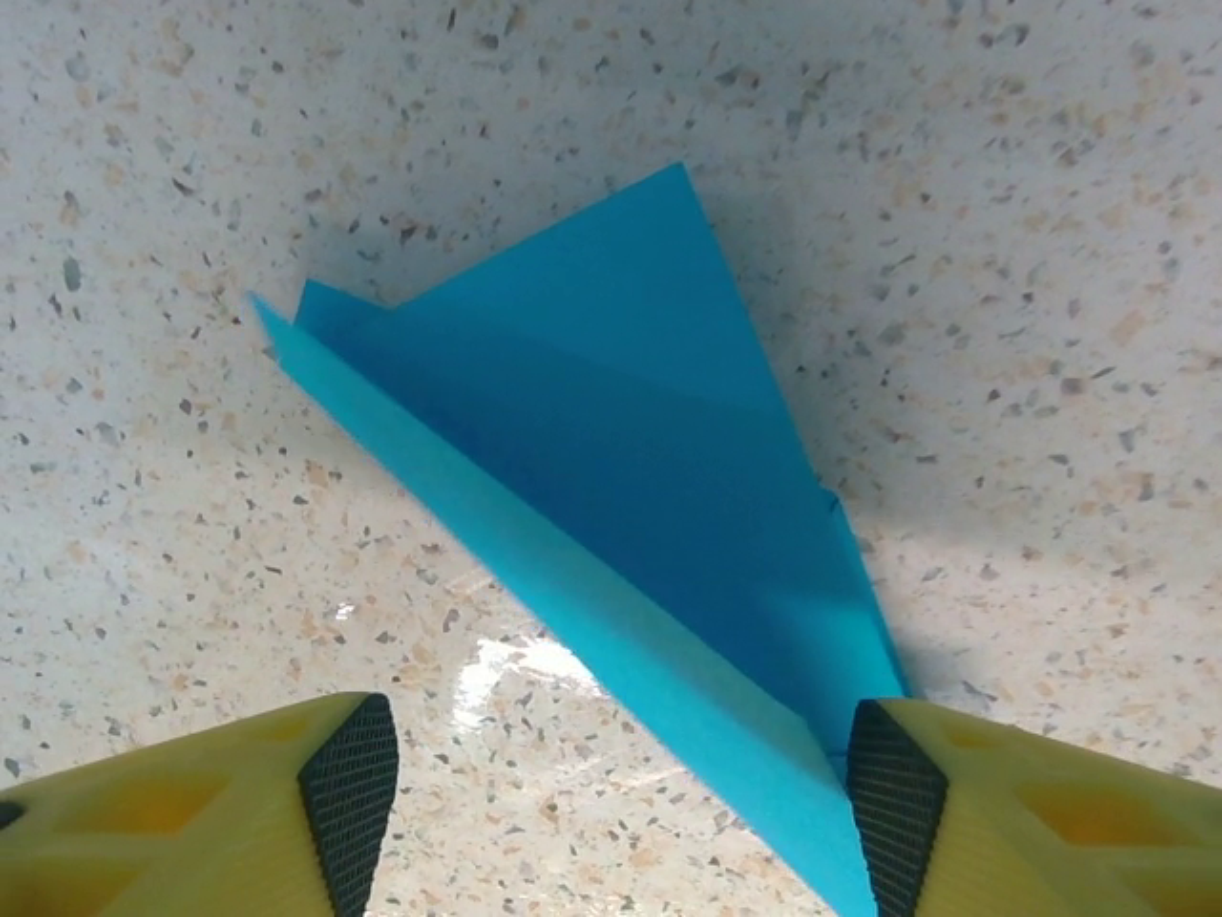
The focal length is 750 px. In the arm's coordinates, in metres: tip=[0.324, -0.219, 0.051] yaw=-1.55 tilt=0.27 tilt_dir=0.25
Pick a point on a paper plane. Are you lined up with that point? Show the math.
Paper plane: at (631, 554)
Spot straight below the gripper: (635, 614)
Error right in the picture ≈ -0.001 m
Error up in the picture ≈ 0.011 m
Picture right, in the arm's axes = (cos(yaw), sin(yaw)) = (cos(-1.55), sin(-1.55)) = (0.021, -1.000)
Picture up, in the arm's axes = (-sin(yaw), cos(yaw)) = (1.000, 0.021)
Move = error right × picture right + error up × picture up = -0.001 × (0.021, -1.000) + 0.011 × (1.000, 0.021) = (0.011, 0.001) m
New position = tip + move = (0.324, -0.219) + (0.011, 0.001) = (0.335, -0.218) m
Length of the move = √(0.011² + 0.001²) = 0.011 m
Lined up (within 0.02 m)? 0.011 < 0.02, so yes
